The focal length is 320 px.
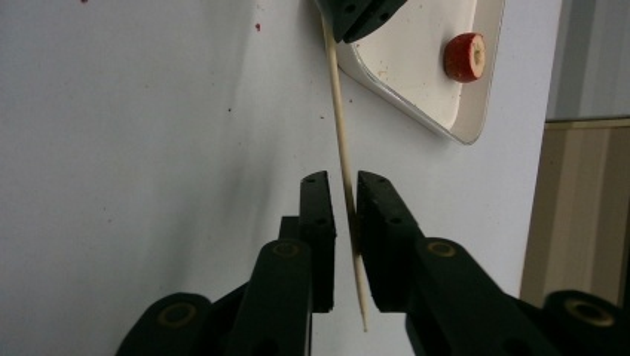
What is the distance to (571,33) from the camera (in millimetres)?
1257

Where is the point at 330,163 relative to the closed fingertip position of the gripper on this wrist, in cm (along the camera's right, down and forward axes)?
(-0.1, -1.3, 3.6)

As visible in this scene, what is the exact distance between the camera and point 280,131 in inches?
5.04

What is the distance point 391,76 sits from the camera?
0.171 metres

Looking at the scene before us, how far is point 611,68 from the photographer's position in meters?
1.165

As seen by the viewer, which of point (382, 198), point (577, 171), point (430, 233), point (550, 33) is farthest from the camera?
point (577, 171)

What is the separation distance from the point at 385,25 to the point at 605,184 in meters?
1.376

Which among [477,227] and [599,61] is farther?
[599,61]

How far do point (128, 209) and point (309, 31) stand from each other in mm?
97

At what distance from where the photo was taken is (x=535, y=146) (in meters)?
0.376

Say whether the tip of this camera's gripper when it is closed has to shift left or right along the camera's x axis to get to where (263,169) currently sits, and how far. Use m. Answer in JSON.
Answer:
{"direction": "left", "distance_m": 0.028}

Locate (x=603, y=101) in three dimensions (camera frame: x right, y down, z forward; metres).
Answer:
(1.056, -0.278, 1.170)

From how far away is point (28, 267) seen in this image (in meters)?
0.079

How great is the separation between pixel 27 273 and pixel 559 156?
1.525 meters

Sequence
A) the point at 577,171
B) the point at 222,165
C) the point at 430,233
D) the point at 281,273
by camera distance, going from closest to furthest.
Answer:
the point at 281,273, the point at 222,165, the point at 430,233, the point at 577,171

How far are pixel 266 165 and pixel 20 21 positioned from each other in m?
0.077

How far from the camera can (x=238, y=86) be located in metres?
0.114

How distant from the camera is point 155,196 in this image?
98 mm

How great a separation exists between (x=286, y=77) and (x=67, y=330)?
0.347 feet

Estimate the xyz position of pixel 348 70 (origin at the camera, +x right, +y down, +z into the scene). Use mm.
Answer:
(15, -47, 142)

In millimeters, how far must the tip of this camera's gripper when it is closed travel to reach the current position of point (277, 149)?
33

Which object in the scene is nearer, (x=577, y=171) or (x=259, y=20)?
(x=259, y=20)

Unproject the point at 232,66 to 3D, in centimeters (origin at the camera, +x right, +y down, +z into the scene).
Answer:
(-2.8, -3.9, 11.2)

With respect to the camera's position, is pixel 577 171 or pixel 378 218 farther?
pixel 577 171

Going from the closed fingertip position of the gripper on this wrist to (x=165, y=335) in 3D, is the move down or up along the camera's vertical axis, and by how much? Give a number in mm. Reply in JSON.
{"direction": "down", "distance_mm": 18}

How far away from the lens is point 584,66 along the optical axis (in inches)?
47.95

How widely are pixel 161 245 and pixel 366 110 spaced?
0.112 m
